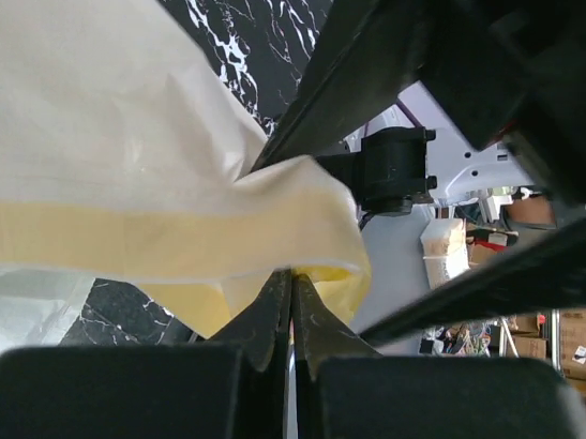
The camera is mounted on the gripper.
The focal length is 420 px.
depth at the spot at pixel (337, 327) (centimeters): 9
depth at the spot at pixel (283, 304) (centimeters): 11
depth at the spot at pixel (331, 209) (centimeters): 14
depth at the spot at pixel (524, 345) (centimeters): 343
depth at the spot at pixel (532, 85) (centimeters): 11
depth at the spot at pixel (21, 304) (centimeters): 24
